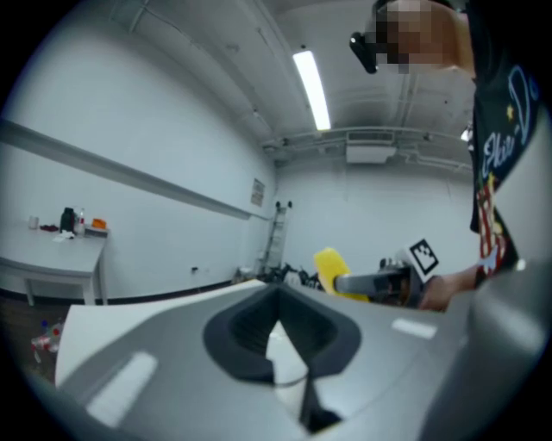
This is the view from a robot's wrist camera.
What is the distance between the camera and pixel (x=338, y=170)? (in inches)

115 inches

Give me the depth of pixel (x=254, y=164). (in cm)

270 centimeters

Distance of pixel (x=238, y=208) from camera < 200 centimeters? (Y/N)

N

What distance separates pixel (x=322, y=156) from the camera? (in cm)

310 centimeters

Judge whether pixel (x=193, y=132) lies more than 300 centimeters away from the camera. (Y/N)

N

